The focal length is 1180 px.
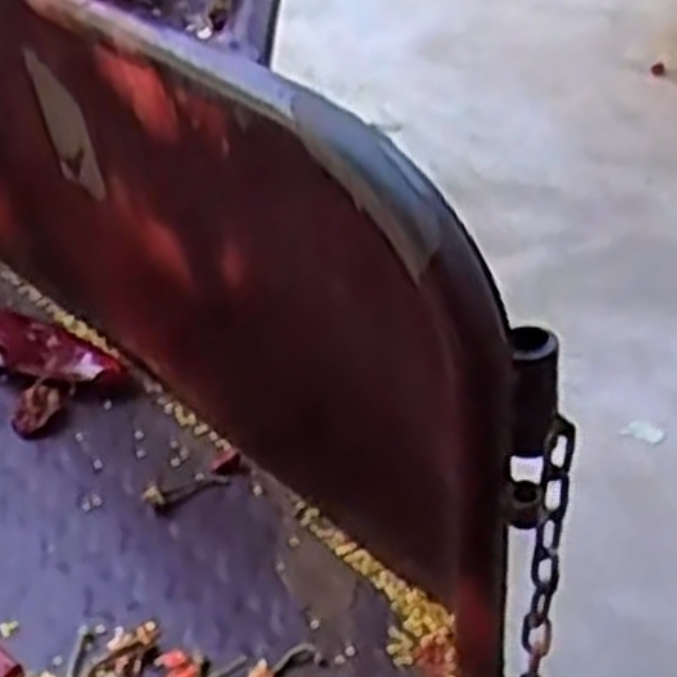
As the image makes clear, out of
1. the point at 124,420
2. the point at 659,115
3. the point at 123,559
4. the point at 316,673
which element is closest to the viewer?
the point at 316,673

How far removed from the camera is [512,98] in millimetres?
1584

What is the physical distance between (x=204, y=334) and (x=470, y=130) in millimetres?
1092

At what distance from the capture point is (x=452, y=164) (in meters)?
1.528

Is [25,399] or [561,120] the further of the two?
[561,120]

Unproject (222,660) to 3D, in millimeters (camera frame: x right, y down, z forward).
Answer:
(-48, 135, 481)

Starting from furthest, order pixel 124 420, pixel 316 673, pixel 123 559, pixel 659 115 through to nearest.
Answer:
pixel 659 115
pixel 124 420
pixel 123 559
pixel 316 673

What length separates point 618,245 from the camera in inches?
51.94

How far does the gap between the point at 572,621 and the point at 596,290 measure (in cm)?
42.3

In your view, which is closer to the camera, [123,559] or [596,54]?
[123,559]

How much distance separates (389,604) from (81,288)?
25.0 centimetres

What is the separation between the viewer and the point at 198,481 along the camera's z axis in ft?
1.812

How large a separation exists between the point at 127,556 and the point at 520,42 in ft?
4.171

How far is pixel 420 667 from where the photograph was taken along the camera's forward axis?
0.465 m

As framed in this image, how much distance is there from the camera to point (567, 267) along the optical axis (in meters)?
1.312

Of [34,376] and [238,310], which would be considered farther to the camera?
[34,376]

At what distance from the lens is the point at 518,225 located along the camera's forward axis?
4.501 ft

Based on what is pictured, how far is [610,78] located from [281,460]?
1.179 m

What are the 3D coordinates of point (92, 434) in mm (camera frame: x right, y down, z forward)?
(-123, 48, 582)

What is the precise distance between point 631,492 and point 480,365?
812mm

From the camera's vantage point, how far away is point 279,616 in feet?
1.616

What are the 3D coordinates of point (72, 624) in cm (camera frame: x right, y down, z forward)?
(-11.5, 12.3, 49.6)

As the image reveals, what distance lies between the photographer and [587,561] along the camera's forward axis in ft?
3.406
